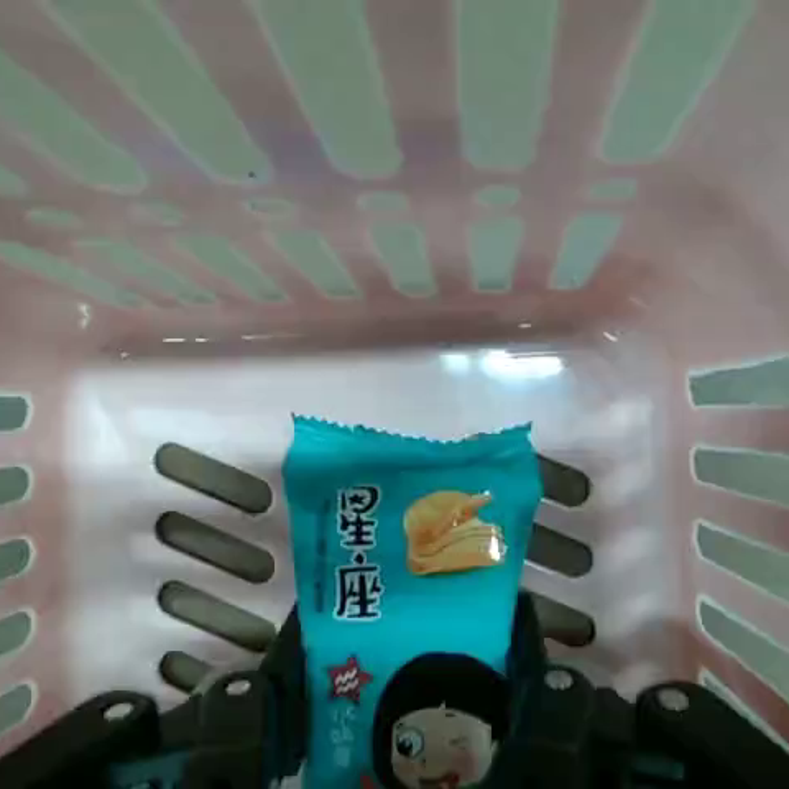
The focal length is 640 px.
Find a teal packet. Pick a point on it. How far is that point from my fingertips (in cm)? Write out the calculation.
Where the fingertips would meet: at (419, 620), depth ~ 15.6 cm
Teal packet: at (410, 526), depth ~ 13.0 cm
Ahead = object depth - fingertip depth = 13.0 - 15.6 = -2.6 cm
Right of the fingertips ~ 0.0 cm
Down from the fingertips ~ -2.8 cm
Total distance = sqrt(ahead**2 + right**2 + down**2) = sqrt((-2.6)**2 + 0.0**2 + (-2.8)**2) = 3.8 cm
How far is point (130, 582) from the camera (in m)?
0.166
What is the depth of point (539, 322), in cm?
15.8
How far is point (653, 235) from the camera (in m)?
0.106
